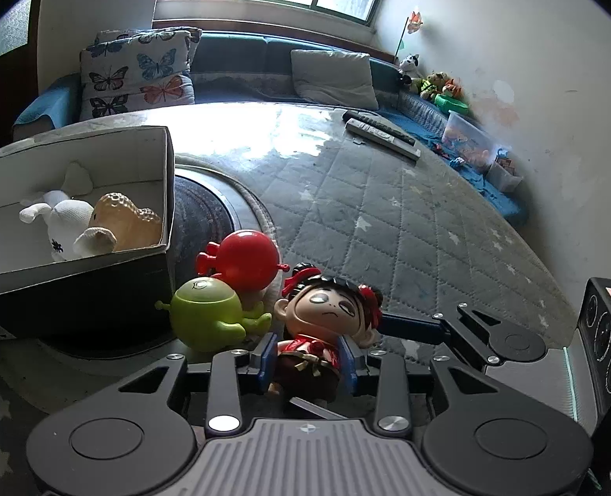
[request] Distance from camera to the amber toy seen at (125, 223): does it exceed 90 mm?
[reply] yes
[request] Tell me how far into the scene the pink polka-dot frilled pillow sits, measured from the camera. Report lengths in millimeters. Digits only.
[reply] no pink polka-dot frilled pillow in view
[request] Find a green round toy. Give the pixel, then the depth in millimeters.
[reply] (208, 312), 160 mm
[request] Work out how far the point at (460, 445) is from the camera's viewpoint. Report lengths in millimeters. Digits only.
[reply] 44
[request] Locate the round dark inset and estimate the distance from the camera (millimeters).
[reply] (202, 219), 275 mm
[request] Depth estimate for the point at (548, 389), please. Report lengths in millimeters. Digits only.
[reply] 97
